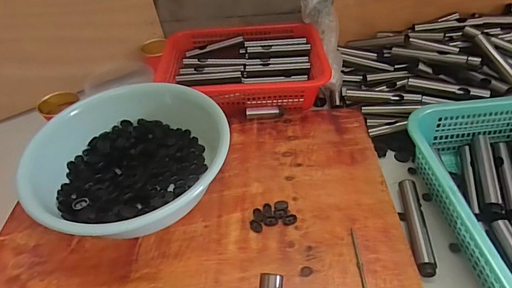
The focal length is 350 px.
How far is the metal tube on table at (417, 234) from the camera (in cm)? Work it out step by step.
Edge pixels: (403, 180), (429, 277)
Real size ≈ 14.8 cm
Size in the image = sqrt((429 - 403)^2 + (277 - 180)^2) = 100 px
Distance from the camera = focal length * real size / size in the image = 350 * 14.8 / 100 = 51.8 cm
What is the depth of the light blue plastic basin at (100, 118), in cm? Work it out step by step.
Edge pixels: (19, 159), (225, 159)
Real size ≈ 32.8 cm
Size in the image = 225 - 19 = 206 px
Distance from the camera = focal length * real size / size in the image = 350 * 32.8 / 206 = 55.7 cm
